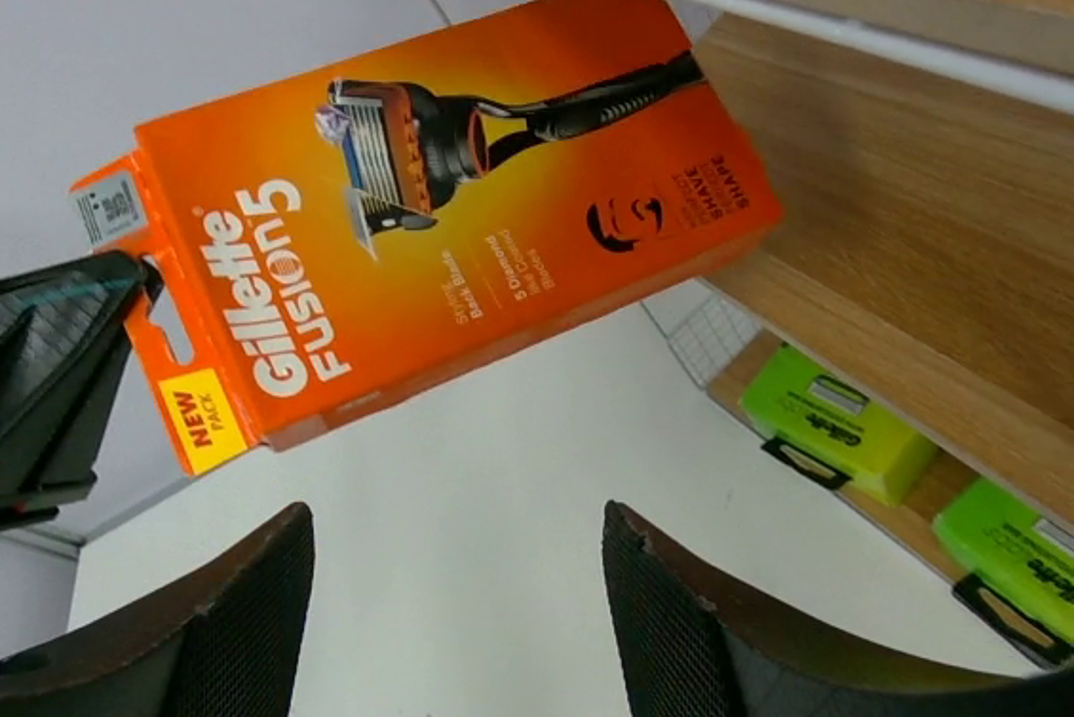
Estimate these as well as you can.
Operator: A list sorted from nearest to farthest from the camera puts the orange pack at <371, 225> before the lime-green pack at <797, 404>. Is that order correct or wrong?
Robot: correct
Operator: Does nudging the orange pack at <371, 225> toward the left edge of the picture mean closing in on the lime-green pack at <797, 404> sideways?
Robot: no
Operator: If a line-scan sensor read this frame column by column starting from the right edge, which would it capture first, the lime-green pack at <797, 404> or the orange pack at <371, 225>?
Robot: the lime-green pack
